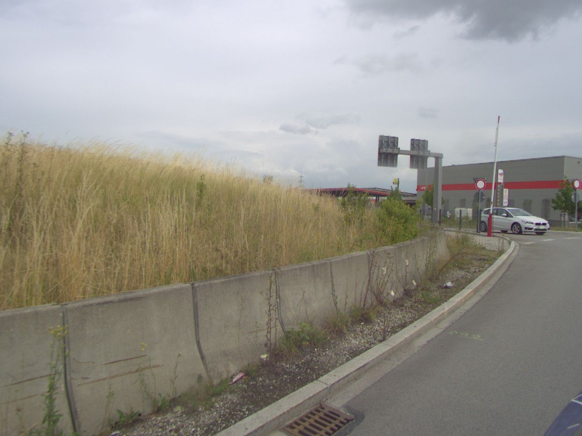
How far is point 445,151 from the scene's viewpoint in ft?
134

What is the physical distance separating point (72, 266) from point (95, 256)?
0.58m

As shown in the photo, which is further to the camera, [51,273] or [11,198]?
[11,198]

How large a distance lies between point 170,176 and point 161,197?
161 centimetres

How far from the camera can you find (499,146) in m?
19.7

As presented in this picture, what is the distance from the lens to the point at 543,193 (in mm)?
53183

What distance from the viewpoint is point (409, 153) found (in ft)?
130

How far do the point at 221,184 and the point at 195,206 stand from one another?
59.1 inches

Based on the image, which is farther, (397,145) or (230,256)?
(397,145)

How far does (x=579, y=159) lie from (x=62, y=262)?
63005mm

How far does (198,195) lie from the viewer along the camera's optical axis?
8051 mm

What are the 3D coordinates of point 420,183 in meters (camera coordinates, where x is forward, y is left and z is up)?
(72.39, -24.08, 6.19)

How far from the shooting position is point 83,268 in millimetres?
3649

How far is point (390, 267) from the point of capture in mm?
6146

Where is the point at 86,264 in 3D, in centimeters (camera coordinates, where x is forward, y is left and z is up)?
(391, 212, -46)

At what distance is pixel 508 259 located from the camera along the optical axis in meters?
10.4

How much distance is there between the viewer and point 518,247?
1354cm

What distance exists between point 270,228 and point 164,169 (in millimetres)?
3002

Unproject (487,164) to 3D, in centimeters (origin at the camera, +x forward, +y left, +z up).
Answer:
(6051, -3031, 793)

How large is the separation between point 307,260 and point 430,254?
99.3 inches

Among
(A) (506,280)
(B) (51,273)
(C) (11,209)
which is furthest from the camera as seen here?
(A) (506,280)

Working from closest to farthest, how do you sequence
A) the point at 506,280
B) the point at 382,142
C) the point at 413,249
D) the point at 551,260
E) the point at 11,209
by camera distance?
the point at 11,209 → the point at 413,249 → the point at 506,280 → the point at 551,260 → the point at 382,142

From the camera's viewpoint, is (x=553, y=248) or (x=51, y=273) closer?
(x=51, y=273)
